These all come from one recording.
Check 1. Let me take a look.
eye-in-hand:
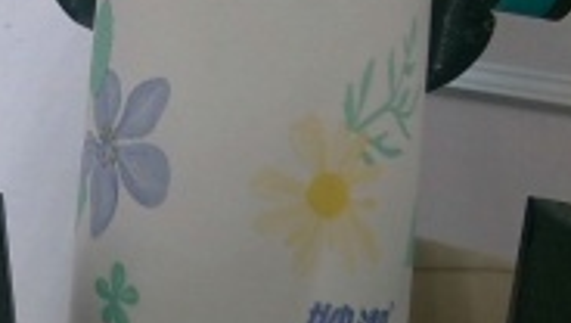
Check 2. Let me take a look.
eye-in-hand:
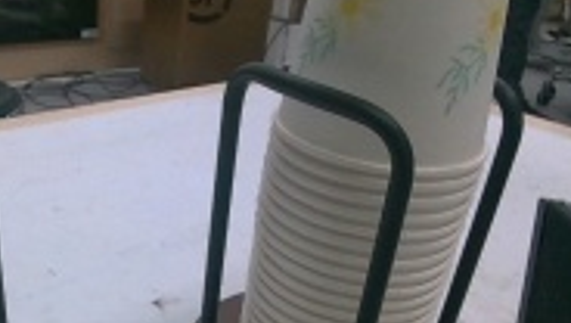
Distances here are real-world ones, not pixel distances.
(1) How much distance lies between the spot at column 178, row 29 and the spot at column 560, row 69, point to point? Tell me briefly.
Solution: 213.1 cm
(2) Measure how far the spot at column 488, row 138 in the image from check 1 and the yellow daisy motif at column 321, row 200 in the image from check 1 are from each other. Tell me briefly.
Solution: roughly 120.5 cm
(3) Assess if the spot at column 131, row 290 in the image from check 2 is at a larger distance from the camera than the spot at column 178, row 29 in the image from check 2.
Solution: no
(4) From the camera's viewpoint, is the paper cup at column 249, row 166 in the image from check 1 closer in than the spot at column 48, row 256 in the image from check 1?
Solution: yes
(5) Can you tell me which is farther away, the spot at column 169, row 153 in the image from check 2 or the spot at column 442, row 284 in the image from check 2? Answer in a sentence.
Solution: The spot at column 169, row 153 in the image from check 2 is deeper.
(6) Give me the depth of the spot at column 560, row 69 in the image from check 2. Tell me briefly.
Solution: Maybe 376.1 cm.
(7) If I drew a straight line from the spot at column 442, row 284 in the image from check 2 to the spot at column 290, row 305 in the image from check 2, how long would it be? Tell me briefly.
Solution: Roughly 5.6 cm in a straight line.
